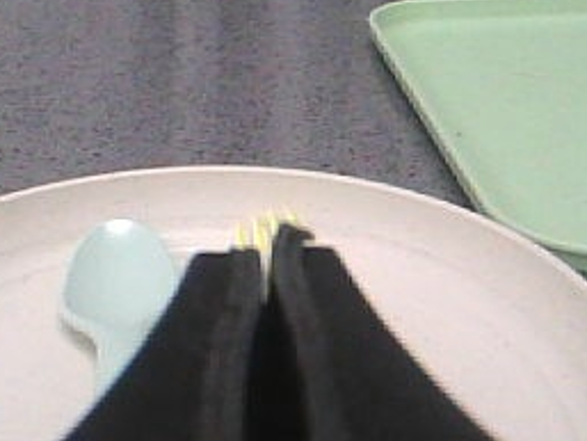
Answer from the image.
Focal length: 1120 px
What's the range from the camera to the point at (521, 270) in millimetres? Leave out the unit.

299

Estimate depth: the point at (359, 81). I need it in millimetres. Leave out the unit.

496

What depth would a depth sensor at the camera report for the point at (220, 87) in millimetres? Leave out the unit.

488

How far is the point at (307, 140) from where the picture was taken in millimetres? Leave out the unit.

436

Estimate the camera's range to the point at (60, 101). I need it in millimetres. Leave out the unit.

475

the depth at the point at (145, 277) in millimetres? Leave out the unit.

314

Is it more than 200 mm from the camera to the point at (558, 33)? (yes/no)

Yes.

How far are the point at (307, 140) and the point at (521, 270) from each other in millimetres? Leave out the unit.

153

